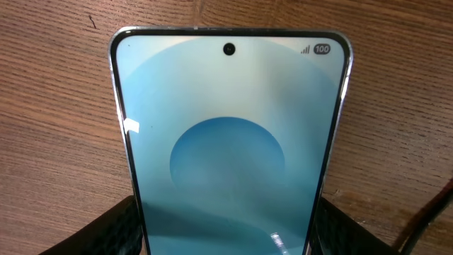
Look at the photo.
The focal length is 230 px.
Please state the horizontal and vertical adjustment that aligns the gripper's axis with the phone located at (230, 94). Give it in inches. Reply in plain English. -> 0.1 in to the right and 2.0 in up in the end effector's frame.
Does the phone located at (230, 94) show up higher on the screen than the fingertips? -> Yes.
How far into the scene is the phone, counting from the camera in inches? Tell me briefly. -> Approximately 2.8 in.
